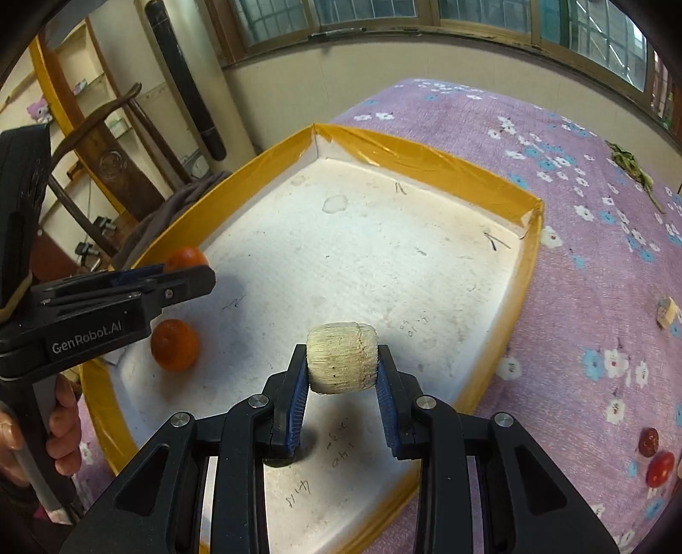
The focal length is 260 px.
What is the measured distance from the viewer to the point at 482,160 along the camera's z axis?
23.4 centimetres

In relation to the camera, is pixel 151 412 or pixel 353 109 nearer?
pixel 151 412

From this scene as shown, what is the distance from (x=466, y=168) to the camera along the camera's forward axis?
0.171 metres

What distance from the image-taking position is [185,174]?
0.751 m

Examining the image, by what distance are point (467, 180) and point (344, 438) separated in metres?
0.199

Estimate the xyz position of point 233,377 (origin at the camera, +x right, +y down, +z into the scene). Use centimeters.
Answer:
(-6.6, 5.9, 14.9)

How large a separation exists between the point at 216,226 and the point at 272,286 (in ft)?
0.286

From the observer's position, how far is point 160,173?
1370mm

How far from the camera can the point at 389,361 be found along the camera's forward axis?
0.104 m

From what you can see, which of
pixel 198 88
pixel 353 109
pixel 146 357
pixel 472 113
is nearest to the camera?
pixel 146 357

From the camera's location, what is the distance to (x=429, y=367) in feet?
0.448

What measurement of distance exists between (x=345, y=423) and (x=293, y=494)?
53 mm

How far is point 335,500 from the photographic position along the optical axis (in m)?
0.104

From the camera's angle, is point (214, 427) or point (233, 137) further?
point (233, 137)

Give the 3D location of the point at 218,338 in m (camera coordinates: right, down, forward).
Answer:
(-0.083, 0.037, 0.165)

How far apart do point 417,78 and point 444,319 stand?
0.570 metres

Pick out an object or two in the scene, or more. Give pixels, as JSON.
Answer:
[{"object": "green sprig", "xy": [631, 166]}, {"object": "purple flowered cloth", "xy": [597, 298]}]

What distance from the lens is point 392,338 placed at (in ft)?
0.491
